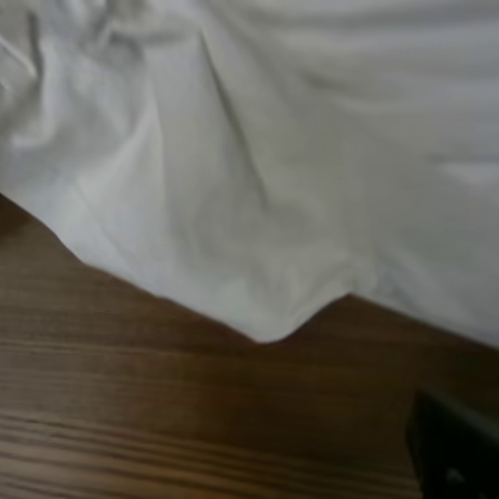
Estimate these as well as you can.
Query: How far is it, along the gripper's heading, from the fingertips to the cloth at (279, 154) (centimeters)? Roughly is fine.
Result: 12 centimeters
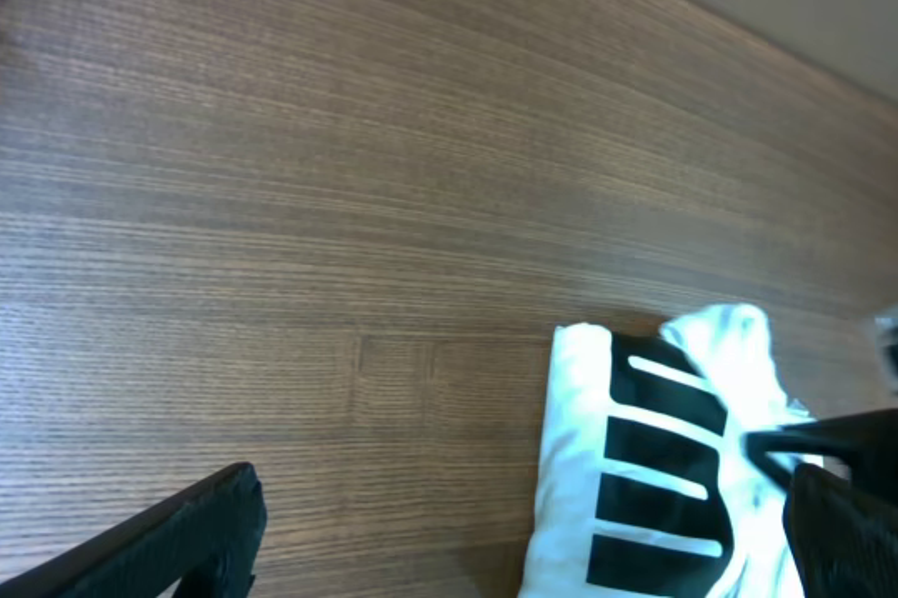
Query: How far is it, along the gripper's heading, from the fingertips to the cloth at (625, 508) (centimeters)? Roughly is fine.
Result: 13 centimeters
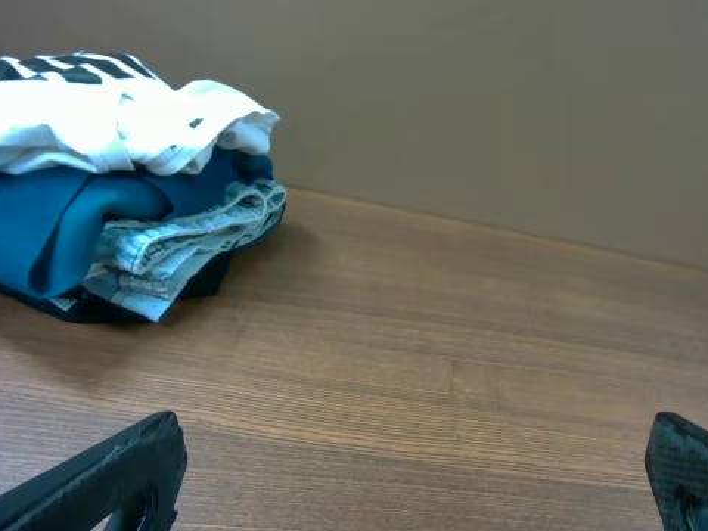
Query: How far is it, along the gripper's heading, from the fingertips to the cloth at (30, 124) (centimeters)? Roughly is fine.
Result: 22 centimeters
